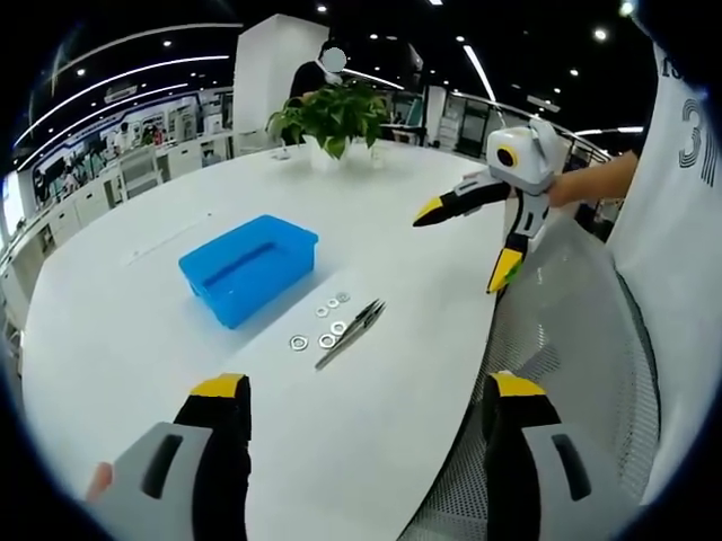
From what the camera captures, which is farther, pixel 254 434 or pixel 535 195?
pixel 535 195

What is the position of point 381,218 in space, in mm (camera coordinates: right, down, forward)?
(38, -116, 502)

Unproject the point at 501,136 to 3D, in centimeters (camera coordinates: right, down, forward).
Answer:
(14.7, -14.4, 19.2)

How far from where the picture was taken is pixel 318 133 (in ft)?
2.039

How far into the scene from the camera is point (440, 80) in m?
4.195

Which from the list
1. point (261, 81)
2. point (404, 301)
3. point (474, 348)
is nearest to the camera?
point (474, 348)

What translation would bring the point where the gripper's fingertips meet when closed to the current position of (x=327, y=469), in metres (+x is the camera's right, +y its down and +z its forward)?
(-0.033, 0.101, 0.025)

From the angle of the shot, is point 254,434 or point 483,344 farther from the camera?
point 483,344

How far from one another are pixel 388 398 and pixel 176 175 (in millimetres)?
2805

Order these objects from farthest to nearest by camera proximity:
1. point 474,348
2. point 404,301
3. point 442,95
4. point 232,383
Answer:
point 442,95 > point 404,301 > point 474,348 > point 232,383

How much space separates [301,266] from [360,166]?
27.57 inches

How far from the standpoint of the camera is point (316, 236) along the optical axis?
31.6 centimetres

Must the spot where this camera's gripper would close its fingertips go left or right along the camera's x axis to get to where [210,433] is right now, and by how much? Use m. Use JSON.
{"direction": "left", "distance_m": 0.055}

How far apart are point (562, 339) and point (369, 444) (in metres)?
0.238

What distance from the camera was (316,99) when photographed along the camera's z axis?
1.993 feet

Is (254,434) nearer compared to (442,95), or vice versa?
(254,434)

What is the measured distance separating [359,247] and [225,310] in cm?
24.4

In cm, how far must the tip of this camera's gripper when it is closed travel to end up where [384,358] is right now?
12.6

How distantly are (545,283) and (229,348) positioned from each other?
0.424 m

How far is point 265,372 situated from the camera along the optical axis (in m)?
0.207

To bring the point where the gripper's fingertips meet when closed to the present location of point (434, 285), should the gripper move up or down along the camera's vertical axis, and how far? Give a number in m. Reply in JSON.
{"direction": "up", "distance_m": 0.038}

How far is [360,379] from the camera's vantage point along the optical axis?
0.215 m

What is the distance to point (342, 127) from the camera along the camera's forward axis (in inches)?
24.68

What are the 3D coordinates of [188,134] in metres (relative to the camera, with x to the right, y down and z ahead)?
(-2.379, -1.866, 2.160)

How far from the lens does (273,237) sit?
368 mm

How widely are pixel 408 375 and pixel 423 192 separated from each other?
59.6cm

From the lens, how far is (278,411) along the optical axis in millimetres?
176
